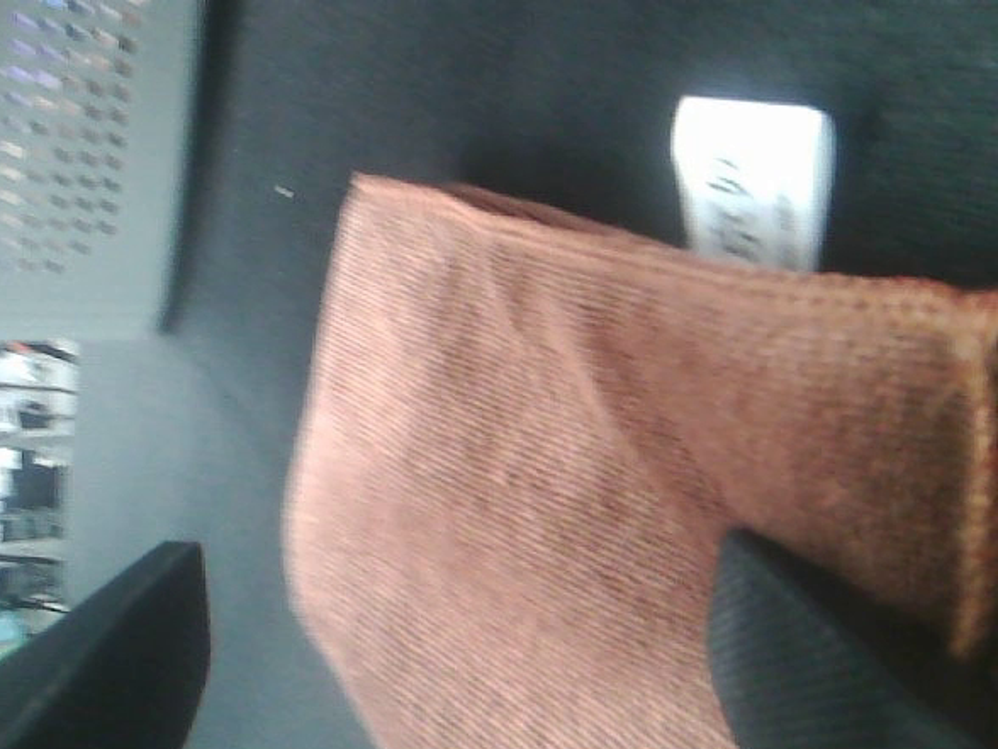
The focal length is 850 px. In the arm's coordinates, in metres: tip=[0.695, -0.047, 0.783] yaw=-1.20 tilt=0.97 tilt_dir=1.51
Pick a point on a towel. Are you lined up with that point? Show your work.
Towel: pixel (574, 512)
Spot straight below the gripper: (599, 569)
Error right in the image ≈ -0.005 m
Error up in the image ≈ 0.008 m
Image right, in the arm's axes = (cos(yaw), sin(yaw)) = (cos(-1.20), sin(-1.20)) = (0.362, -0.932)
Image up, in the arm's axes = (-sin(yaw), cos(yaw)) = (0.932, 0.362)
Move = error right * image right + error up * image up = -0.005 * (0.362, -0.932) + 0.008 * (0.932, 0.362) = (0.006, 0.008) m
Target = tip + move = (0.695, -0.047) + (0.006, 0.008) = (0.701, -0.039) m
Length of the move = sqrt(0.006^2 + 0.008^2) = 0.010 m
Lined up (within 0.02 m)? 0.010 < 0.02, so yes
